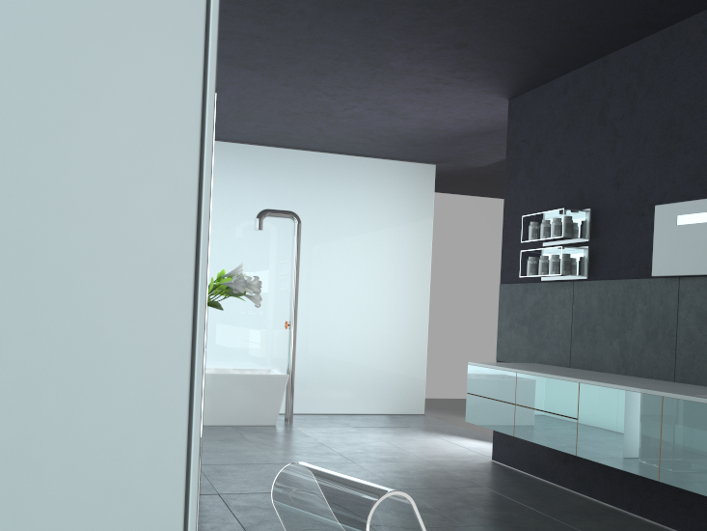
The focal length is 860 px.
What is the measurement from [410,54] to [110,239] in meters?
6.47

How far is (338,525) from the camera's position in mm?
3005

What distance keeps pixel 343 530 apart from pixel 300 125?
8.31 m

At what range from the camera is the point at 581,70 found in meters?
7.78

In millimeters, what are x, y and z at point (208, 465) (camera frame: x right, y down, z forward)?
(-1353, 1870, 7921)

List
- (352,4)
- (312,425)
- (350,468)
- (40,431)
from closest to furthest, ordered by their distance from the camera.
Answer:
(40,431), (352,4), (350,468), (312,425)

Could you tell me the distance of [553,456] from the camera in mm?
7742

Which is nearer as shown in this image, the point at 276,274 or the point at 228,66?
the point at 228,66

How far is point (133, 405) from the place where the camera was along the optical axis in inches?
60.4

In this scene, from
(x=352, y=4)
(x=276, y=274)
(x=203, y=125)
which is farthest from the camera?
(x=276, y=274)

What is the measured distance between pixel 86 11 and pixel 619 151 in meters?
6.22

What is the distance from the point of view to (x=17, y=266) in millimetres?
1484

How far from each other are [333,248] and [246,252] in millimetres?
1268

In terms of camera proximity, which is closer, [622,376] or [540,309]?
[622,376]

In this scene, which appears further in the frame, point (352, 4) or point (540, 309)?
point (540, 309)

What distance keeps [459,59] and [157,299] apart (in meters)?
6.60

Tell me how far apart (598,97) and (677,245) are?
6.12ft

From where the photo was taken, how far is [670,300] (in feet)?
20.7

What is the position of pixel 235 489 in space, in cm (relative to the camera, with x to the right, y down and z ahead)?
(-96, 183, 691)

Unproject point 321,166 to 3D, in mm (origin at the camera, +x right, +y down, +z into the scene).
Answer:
(-455, -1414, 12428)

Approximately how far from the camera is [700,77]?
20.5 feet

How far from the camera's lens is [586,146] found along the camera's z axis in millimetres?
7596

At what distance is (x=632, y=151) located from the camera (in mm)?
6959
